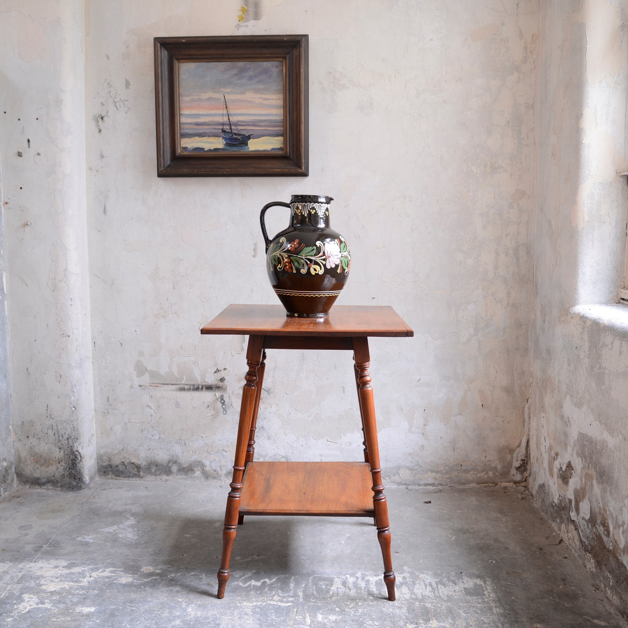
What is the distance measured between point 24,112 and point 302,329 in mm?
1618

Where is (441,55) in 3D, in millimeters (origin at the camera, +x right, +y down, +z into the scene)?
(521, -1054, 2402)

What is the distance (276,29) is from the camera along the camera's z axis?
2.40 m

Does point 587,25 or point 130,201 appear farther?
point 130,201

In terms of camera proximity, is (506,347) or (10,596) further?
(506,347)

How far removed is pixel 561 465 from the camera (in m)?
2.17

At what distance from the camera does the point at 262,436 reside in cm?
258

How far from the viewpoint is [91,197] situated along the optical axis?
253 cm

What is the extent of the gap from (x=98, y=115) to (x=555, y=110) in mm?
1836

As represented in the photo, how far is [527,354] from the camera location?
253cm

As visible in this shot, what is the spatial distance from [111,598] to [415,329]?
1.52 metres

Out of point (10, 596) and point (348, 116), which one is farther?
point (348, 116)

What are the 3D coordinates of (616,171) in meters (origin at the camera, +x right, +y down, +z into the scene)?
(1.05, -0.49, 2.05)

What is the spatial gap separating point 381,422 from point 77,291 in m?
1.42

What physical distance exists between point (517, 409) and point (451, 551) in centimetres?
76

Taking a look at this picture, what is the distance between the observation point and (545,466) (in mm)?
2342

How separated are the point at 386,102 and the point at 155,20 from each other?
1005mm

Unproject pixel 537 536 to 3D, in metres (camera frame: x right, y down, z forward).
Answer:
(0.82, 0.82, 2.16)

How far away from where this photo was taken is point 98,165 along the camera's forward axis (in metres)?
2.51

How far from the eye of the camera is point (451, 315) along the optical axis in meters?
2.52

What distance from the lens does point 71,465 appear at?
8.32 feet
